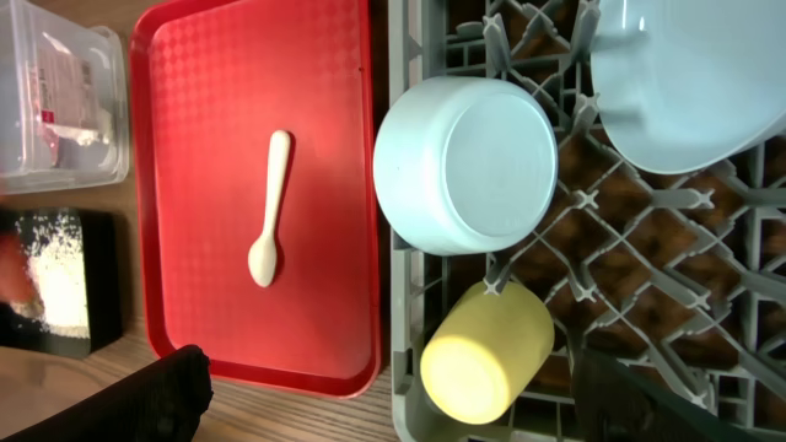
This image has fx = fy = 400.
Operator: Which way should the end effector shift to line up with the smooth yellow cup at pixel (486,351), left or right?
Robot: right
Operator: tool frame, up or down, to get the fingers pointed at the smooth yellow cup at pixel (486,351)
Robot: down
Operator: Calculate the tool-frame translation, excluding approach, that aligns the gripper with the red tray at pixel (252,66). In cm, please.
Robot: left by 14.2 centimeters, then up by 4.5 centimeters
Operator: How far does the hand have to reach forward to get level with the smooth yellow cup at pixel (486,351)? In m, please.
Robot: 0.103 meters
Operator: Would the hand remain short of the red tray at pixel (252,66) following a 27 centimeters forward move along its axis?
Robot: yes
